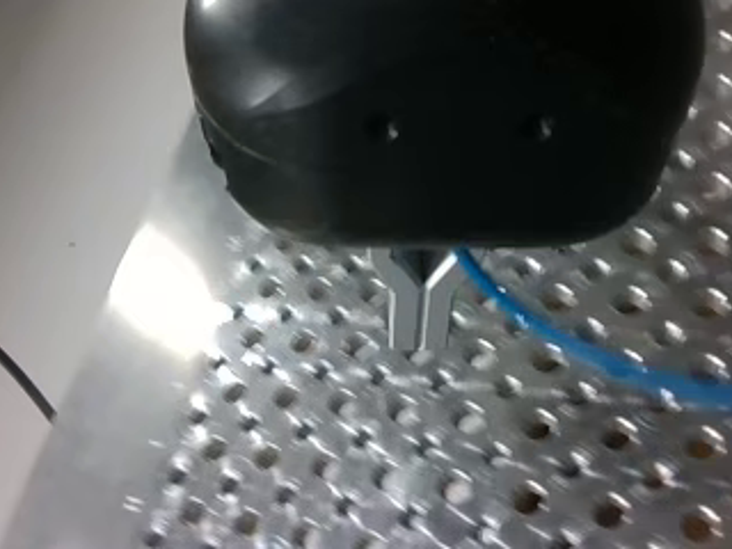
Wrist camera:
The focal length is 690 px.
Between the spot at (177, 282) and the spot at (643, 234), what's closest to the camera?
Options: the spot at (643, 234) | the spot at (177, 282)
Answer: the spot at (643, 234)
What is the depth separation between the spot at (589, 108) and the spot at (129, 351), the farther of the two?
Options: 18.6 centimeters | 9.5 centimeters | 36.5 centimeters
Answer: 18.6 centimeters
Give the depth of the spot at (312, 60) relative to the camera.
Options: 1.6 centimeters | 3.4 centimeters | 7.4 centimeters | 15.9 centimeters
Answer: 7.4 centimeters
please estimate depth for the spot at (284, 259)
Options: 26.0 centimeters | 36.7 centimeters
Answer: 26.0 centimeters
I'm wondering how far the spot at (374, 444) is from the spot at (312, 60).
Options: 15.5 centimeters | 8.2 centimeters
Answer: 15.5 centimeters
